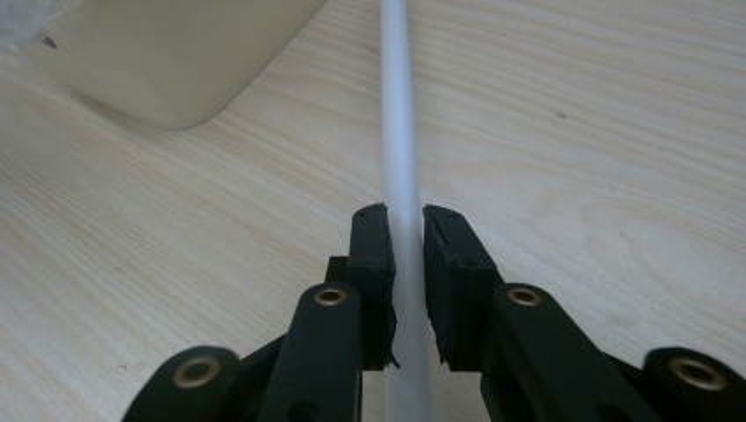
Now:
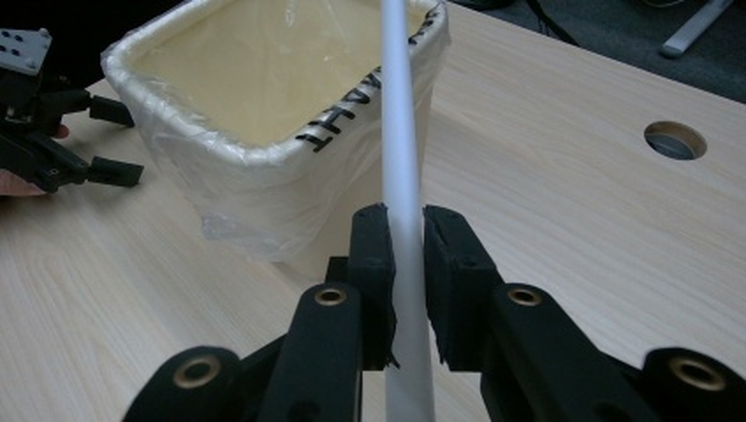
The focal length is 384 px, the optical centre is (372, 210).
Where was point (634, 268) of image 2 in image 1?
[654, 38]
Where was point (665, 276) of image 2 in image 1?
[702, 41]
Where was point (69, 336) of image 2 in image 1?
out of view
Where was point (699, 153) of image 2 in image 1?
out of view
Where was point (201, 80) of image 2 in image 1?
out of view
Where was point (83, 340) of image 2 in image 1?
out of view
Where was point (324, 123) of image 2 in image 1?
out of view
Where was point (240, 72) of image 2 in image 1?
out of view
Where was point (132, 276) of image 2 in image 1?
out of view
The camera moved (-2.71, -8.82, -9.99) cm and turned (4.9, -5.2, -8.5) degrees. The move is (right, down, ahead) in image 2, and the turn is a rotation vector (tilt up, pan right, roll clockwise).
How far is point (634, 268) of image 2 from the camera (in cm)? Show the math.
Match in image 1: (654, 38)
Lens distortion: small
Without the rotation = (654, 38) rotated by (-4.9, 5.2, 8.5) degrees = (723, 112)
Parallax in y = 112 - 268 = -156 px
Pixels from centre = 112 - 210 = -98 px
Depth = (focal length · move down - pixels from centre · move ahead) / parallax = (384 · (-8.82) - (-98) · (-9.99)) / (-156) = (-3386.88 - 979.02) / (-156) = -4365.9 / (-156) = 28.0 cm
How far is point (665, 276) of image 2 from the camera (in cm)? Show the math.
Match in image 1: (702, 41)
Lens distortion: small
Without the rotation = (702, 41) rotated by (-4.9, 5.2, 8.5) degrees = (778, 121)
Parallax in y = 121 - 276 = -155 px
Pixels from centre = 121 - 210 = -89 px
Depth = (focal length · move down - pixels from centre · move ahead) / parallax = (384 · (-8.82) - (-89) · (-9.99)) / (-155) = (-3386.88 - 889.11) / (-155) = -4275.99 / (-155) = 27.6 cm
